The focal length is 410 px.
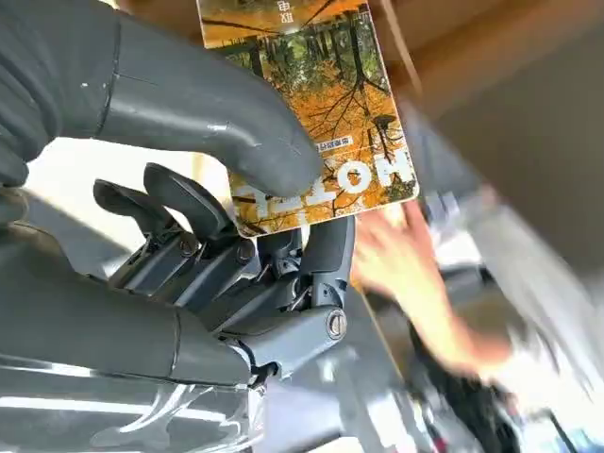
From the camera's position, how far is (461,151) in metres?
0.269

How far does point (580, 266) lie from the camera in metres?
0.193

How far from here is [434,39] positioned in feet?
0.677

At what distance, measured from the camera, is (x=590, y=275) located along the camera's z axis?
0.619 feet

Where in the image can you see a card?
[319, 103]

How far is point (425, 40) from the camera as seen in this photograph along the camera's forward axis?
0.207 meters

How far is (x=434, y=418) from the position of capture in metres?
1.636

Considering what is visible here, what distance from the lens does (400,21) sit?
20.7 cm
